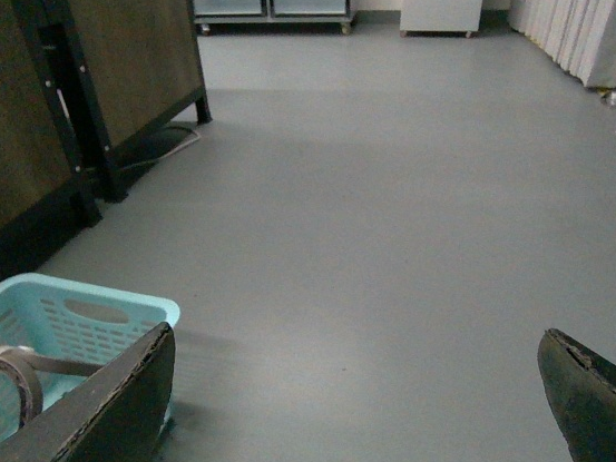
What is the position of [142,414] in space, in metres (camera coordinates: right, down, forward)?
(-0.031, 0.034, 0.082)

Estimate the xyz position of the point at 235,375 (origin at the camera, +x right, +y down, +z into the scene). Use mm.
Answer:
(-122, 244, 744)

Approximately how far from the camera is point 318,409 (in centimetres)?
68.4

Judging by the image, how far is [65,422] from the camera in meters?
0.07

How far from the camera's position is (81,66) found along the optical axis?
1082 millimetres

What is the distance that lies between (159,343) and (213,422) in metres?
0.65

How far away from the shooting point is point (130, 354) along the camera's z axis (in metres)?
0.08

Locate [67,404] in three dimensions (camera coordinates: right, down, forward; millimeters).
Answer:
(-39, 28, 72)

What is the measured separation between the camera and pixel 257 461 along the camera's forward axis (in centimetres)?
61.6

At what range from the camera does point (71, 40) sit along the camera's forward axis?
41.30 inches

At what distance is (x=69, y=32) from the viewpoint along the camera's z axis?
1.04 m

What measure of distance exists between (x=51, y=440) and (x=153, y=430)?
2.6cm

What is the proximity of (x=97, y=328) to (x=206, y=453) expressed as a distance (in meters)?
0.24

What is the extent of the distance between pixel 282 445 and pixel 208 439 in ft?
0.36

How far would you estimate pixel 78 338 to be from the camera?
661 millimetres

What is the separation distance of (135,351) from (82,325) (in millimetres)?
651

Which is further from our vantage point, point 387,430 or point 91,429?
point 387,430

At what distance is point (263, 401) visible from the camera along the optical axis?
70.0cm
